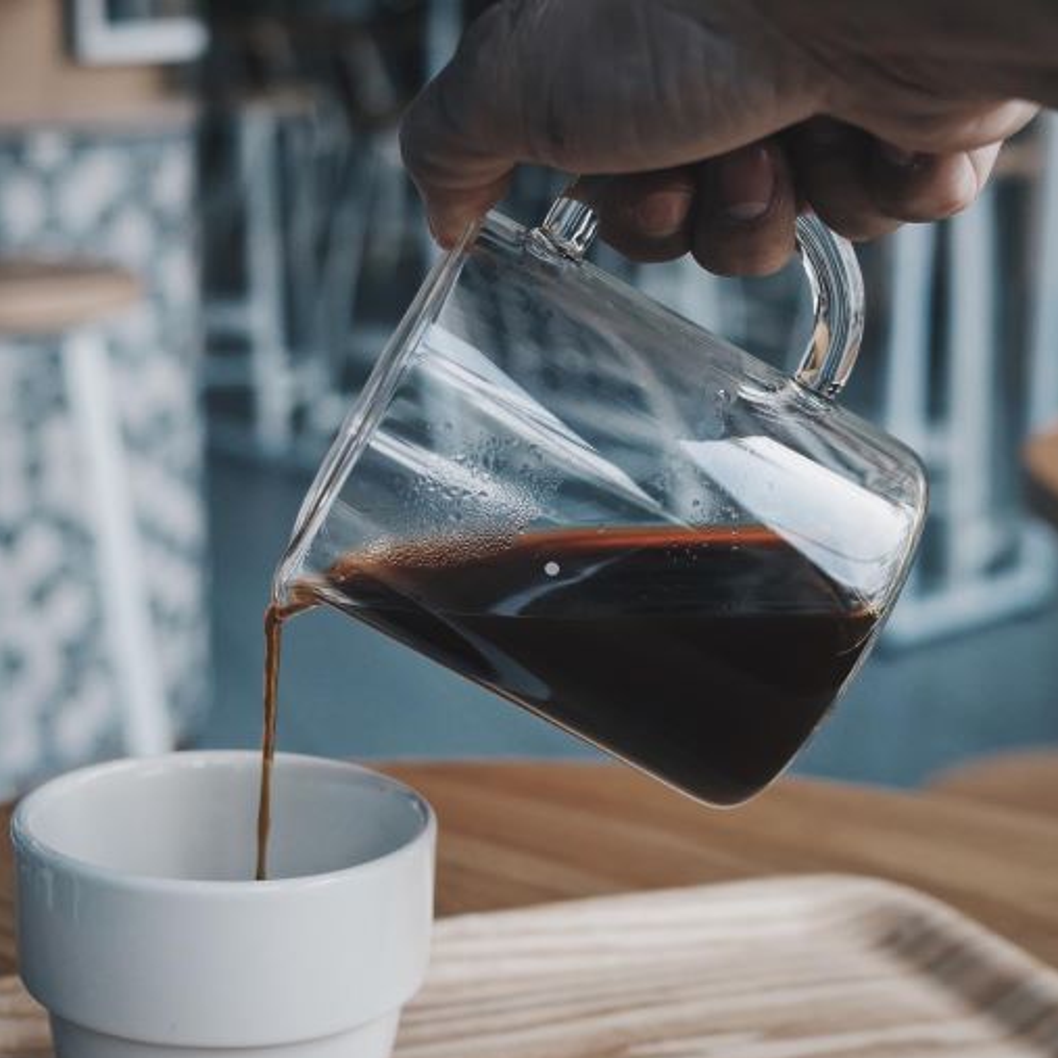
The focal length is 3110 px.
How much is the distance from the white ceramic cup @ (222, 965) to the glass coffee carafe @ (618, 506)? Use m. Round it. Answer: 0.12
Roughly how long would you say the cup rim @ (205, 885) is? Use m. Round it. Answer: 0.08
